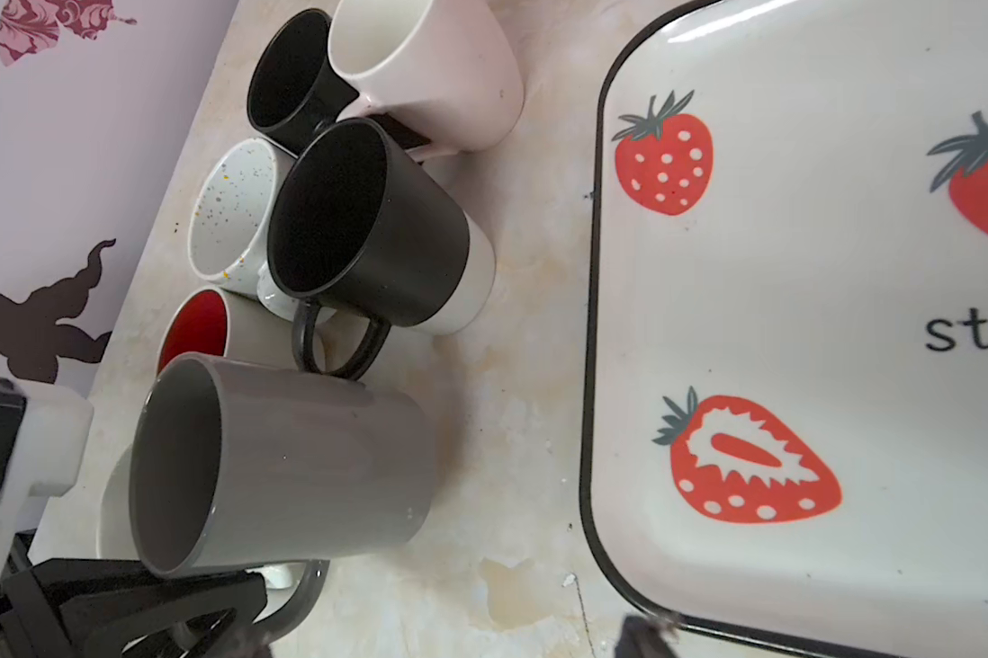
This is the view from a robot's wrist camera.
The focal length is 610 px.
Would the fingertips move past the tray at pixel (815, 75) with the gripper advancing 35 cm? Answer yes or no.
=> yes
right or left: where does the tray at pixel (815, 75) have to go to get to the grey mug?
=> left
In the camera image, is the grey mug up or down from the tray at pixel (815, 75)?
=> down
